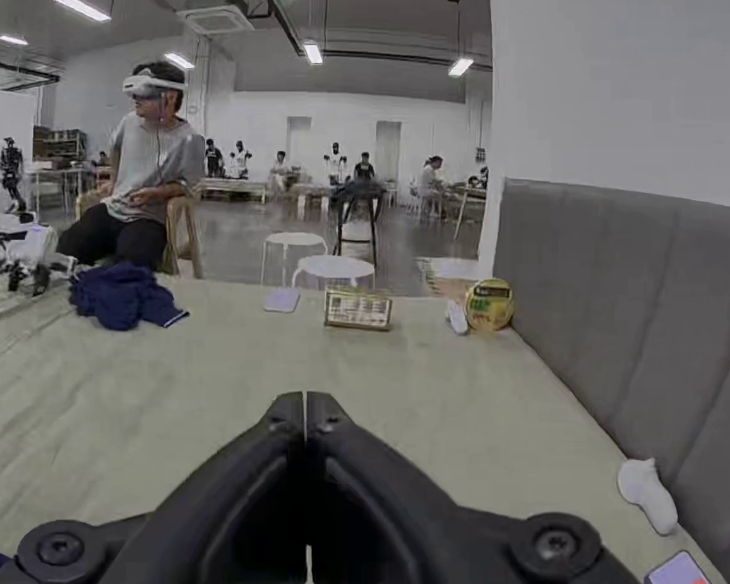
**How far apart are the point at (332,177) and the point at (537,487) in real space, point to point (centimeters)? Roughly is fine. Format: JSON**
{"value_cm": 811}

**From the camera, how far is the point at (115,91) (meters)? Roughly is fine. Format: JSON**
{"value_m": 6.81}

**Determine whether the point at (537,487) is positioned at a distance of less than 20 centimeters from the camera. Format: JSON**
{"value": false}

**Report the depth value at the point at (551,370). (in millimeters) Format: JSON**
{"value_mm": 705}

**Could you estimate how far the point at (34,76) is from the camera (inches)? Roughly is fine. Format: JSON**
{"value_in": 230}

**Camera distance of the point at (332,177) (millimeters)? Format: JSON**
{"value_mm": 7929}

